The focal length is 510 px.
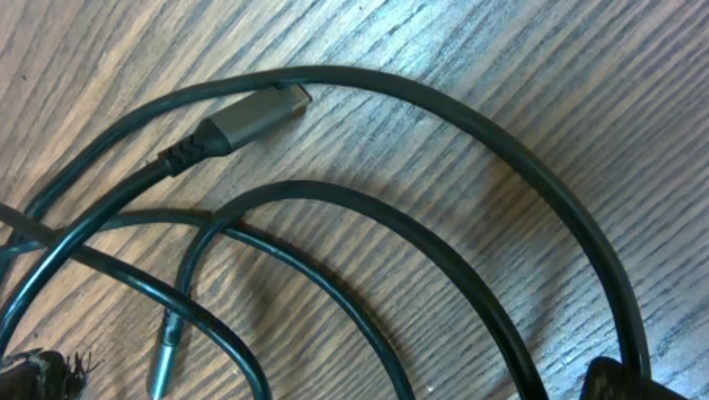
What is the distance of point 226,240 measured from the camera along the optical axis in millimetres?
158

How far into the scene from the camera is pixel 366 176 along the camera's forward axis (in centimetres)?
14.4

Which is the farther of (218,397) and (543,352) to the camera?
(218,397)

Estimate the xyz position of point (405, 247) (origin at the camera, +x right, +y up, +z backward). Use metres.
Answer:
(0.014, -0.013, -0.146)

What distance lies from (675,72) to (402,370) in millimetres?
106

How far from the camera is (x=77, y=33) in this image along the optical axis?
0.155m

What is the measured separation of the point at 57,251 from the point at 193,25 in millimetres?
73

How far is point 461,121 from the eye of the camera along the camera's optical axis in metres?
0.133

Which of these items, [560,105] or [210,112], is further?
[210,112]

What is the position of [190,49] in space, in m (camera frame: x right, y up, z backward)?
(-0.048, 0.044, -0.148)

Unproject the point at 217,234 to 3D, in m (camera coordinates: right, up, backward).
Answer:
(-0.042, -0.011, -0.156)

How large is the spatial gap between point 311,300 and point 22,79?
0.392 ft

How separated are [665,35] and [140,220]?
0.155 metres

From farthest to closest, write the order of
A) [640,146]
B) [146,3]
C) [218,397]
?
1. [218,397]
2. [146,3]
3. [640,146]

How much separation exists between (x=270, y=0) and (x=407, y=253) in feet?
0.264

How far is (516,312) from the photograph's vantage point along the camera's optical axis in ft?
0.469

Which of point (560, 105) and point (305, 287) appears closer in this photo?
point (560, 105)

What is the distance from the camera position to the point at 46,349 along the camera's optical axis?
18.4cm

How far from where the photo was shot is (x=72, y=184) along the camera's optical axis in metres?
0.166

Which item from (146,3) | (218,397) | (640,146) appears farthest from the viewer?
(218,397)

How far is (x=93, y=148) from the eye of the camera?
0.525 ft

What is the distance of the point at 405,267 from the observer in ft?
0.483

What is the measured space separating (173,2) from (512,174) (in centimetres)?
10.8
